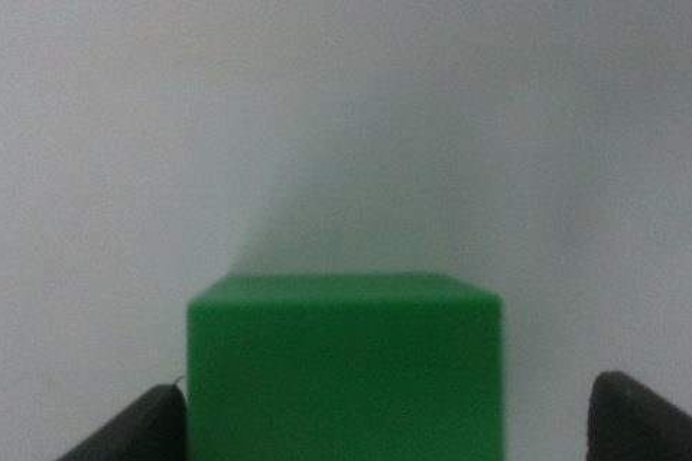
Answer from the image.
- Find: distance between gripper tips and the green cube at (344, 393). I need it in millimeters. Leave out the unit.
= 15
